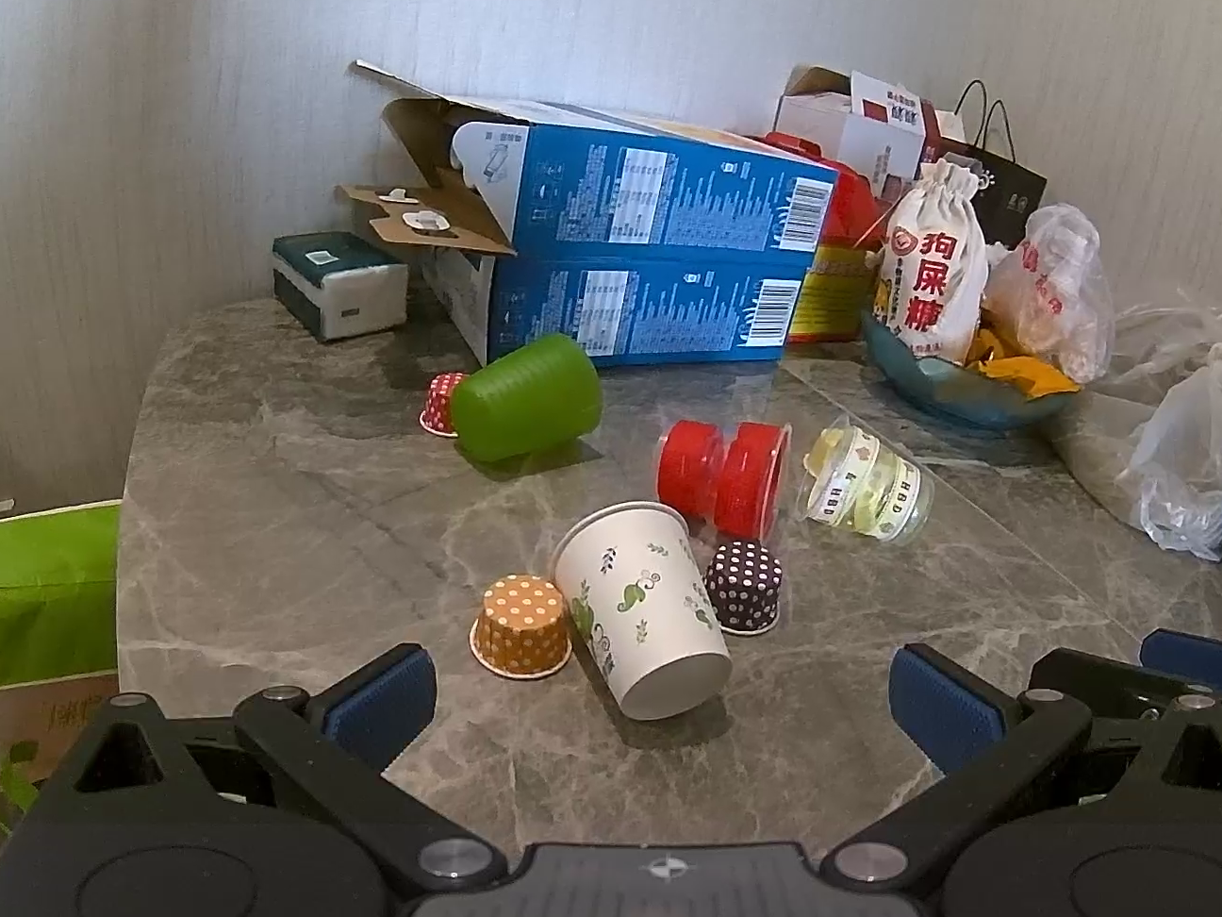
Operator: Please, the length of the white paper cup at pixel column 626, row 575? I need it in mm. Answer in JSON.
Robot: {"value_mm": 98}
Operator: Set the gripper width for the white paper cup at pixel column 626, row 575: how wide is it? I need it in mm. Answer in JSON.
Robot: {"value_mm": 57}
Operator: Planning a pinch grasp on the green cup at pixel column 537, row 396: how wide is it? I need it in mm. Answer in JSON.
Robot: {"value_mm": 67}
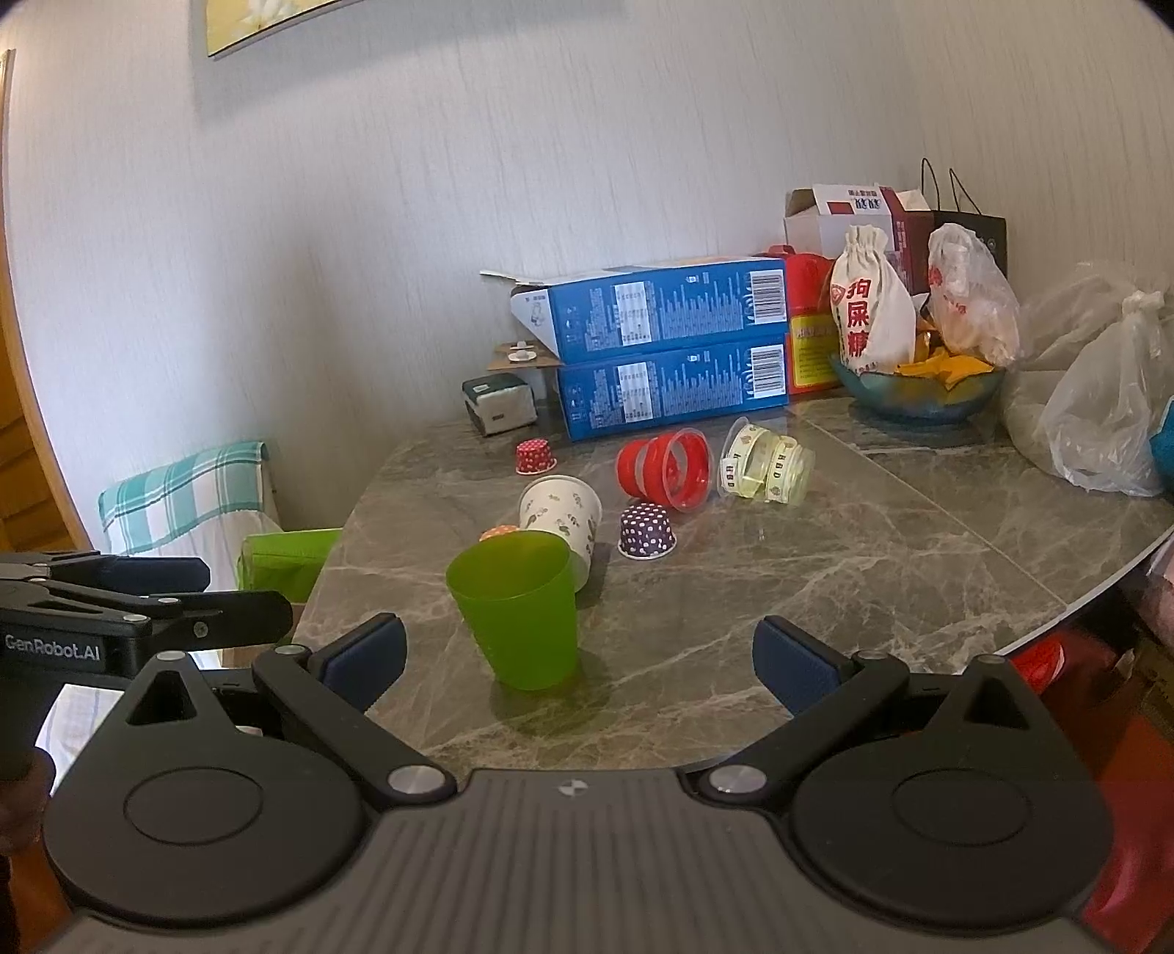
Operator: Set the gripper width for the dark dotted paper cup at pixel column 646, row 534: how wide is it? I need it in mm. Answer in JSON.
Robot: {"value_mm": 43}
